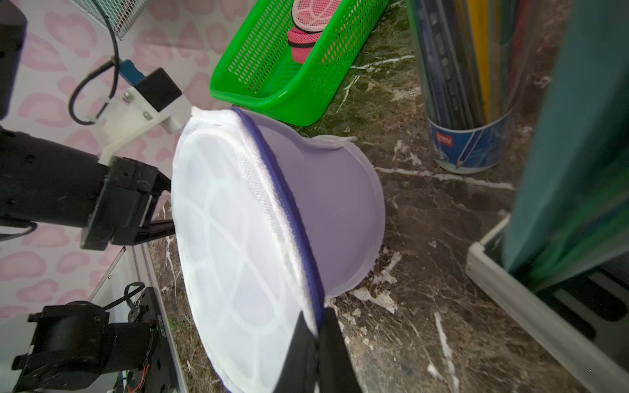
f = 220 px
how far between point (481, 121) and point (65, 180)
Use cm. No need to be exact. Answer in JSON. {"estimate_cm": 30}
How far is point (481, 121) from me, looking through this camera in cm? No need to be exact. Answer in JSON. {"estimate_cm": 16}
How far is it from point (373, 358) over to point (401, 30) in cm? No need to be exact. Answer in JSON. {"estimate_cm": 42}
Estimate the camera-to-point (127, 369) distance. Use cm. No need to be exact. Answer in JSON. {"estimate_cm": 34}
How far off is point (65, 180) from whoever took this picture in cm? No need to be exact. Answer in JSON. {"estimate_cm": 15}
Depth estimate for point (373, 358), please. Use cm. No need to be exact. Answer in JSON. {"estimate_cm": 21}
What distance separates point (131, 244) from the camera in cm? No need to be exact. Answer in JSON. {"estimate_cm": 18}
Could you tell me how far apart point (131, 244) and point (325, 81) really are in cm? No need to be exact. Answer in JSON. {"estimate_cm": 30}
